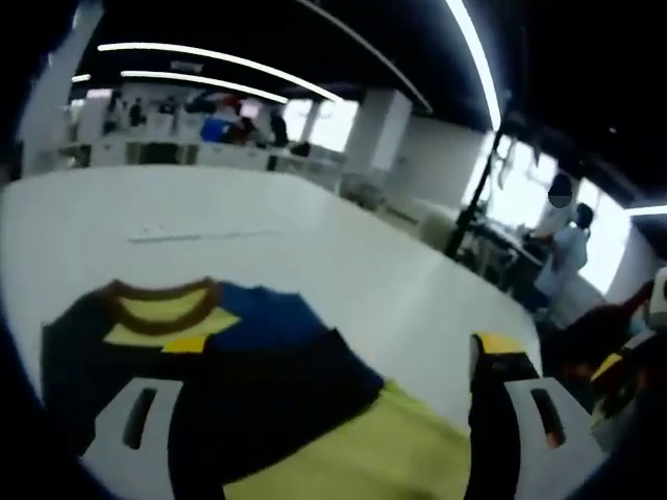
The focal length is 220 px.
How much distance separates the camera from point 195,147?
5.789 feet

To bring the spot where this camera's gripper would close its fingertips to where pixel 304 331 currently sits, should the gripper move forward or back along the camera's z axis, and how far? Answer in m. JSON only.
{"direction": "forward", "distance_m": 0.089}

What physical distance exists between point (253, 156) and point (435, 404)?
2427 mm

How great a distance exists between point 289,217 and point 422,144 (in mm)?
4892

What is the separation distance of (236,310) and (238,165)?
7.244ft

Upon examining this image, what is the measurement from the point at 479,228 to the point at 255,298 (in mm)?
689

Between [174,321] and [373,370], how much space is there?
0.646ft

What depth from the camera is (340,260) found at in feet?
1.32

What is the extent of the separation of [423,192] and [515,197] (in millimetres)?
2061

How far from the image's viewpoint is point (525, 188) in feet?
9.87

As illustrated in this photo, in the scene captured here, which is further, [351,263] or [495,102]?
[495,102]

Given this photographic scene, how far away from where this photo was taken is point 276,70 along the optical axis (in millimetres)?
3619

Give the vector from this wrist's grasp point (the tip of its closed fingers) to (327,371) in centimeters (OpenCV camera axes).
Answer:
(-1.0, 6.2, 4.7)

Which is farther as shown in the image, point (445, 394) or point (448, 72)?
point (448, 72)

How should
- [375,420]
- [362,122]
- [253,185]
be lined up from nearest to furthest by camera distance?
[375,420] → [253,185] → [362,122]

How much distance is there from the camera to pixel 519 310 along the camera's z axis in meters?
0.43

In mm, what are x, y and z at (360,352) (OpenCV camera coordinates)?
(19, 117, 216)

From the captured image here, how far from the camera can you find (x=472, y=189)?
3.90 metres

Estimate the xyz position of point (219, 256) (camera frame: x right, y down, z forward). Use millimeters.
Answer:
(-177, 20, 286)

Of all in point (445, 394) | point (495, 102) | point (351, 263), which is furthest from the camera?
point (495, 102)

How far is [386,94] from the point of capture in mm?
3628

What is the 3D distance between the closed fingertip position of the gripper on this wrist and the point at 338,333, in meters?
0.10

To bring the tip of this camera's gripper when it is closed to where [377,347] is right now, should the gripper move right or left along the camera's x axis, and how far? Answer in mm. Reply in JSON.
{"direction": "right", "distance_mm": 43}

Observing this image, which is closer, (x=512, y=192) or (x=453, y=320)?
(x=453, y=320)

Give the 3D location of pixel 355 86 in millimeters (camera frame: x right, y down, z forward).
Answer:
(321, -3608, 4204)

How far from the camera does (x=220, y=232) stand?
1.135 ft

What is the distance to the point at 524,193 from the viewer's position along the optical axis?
119.60 inches
